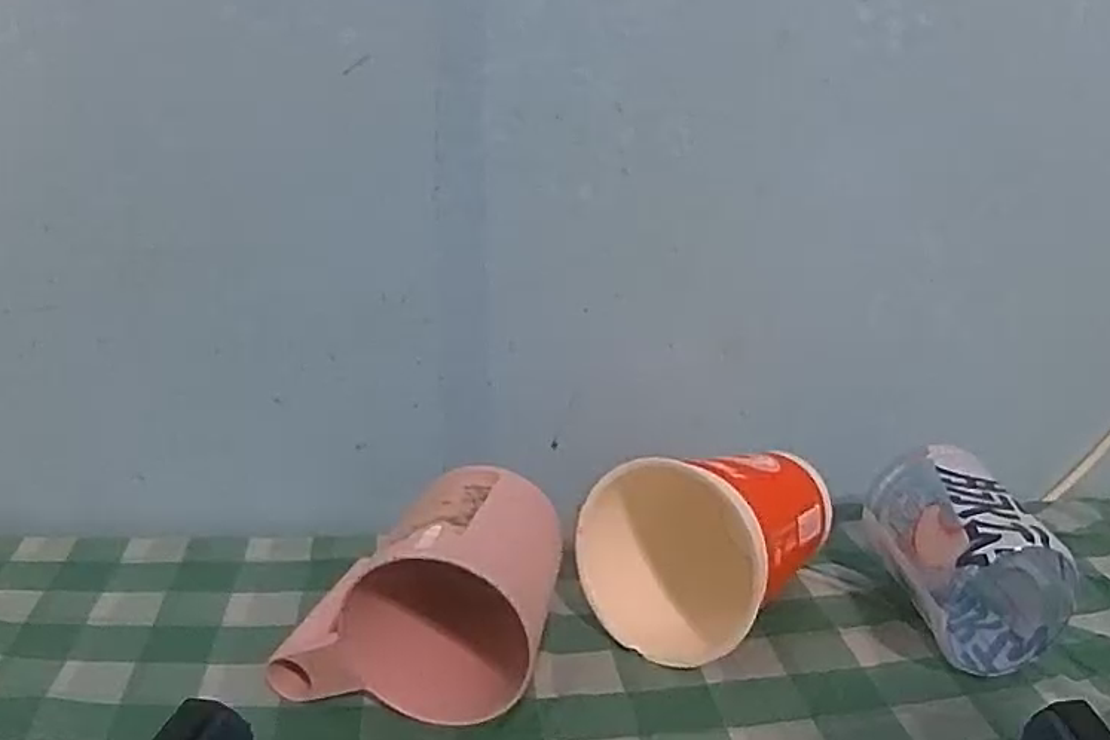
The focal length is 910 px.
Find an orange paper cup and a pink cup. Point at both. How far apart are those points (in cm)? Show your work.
Orange paper cup: pixel (682, 552), depth ≈ 39.4 cm
Pink cup: pixel (434, 626), depth ≈ 36.6 cm
Gap across the image ≈ 10.7 cm
Depth gap = 39.4 - 36.6 = 2.8 cm
Total distance = √(gap across the image² + depth gap²) = √(10.7² + 2.8²) = 11.1 cm
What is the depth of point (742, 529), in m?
0.36
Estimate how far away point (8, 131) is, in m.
0.37
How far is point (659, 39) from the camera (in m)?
0.41
